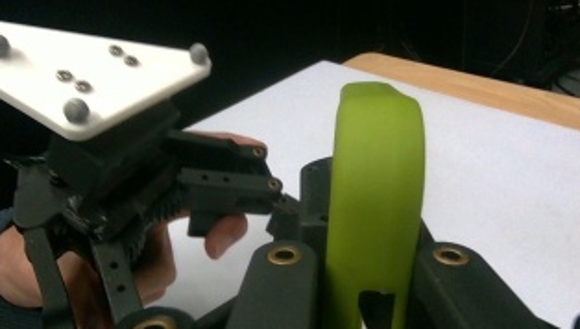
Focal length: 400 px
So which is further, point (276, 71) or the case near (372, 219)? point (276, 71)
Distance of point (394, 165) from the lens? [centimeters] 7.0 cm
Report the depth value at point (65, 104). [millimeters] 128 mm
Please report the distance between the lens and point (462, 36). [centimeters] 145.1 cm
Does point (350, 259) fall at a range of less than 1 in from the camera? no
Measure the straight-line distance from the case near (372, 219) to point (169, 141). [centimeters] 14.4 cm
